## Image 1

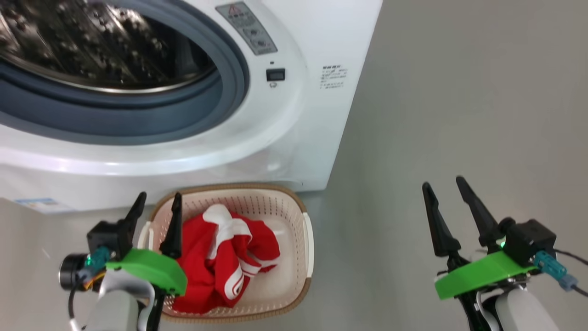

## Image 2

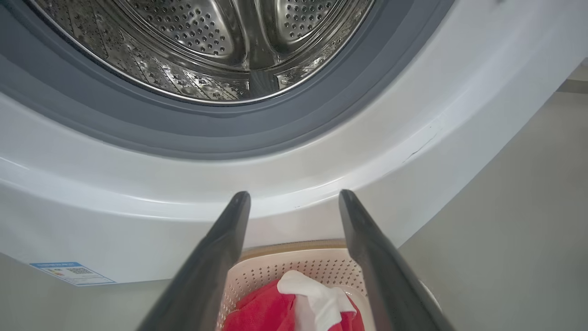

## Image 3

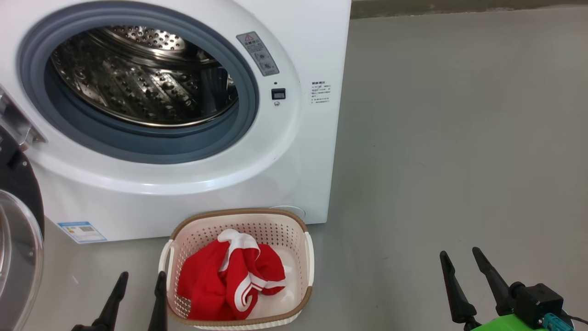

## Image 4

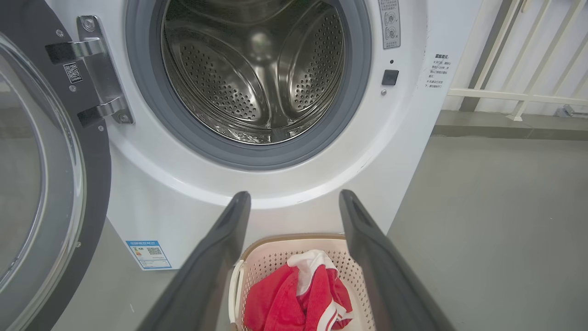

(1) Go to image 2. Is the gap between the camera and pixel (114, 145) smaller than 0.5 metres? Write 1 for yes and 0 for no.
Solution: 1
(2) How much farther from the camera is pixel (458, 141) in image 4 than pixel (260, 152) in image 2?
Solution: 0.994 metres.
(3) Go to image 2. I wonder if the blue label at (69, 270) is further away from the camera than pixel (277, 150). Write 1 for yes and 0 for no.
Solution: 1
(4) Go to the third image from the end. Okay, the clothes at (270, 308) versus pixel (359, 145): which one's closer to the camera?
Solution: Pixel (359, 145).
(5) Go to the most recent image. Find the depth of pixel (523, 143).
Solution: Approximately 1.369 metres.
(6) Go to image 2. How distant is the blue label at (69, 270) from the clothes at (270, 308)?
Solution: Approximately 0.324 metres.
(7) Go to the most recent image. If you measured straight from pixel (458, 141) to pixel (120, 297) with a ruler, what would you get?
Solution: Approximately 1.606 metres.
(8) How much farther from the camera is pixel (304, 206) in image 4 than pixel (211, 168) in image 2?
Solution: 0.220 metres.
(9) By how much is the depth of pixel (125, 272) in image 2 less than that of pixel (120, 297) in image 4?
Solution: 0.123 metres.
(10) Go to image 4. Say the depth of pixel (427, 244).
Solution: Approximately 0.714 metres.
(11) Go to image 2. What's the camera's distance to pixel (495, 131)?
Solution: Approximately 0.207 metres.
